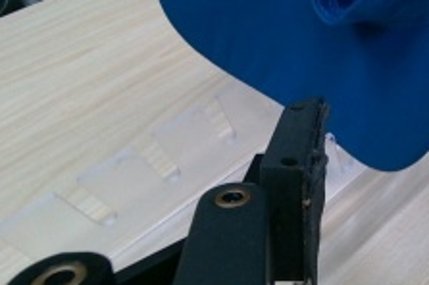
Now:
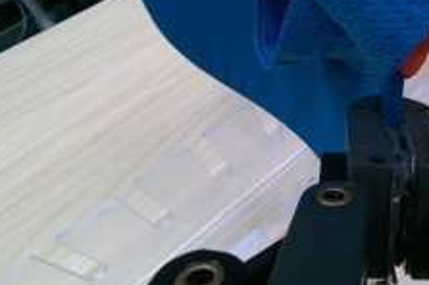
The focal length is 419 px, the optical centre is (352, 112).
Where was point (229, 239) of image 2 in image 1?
hidden
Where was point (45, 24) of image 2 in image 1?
out of view
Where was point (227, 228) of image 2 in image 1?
hidden
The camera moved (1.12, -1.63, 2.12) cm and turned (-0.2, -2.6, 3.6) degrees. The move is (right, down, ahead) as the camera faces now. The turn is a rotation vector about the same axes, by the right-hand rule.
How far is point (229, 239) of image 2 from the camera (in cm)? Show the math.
In image 1: hidden, so can't triangulate
Depth ≈ 24.4 cm
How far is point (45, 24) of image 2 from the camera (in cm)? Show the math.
In image 1: out of view, so can't triangulate
Depth ≈ 152.6 cm
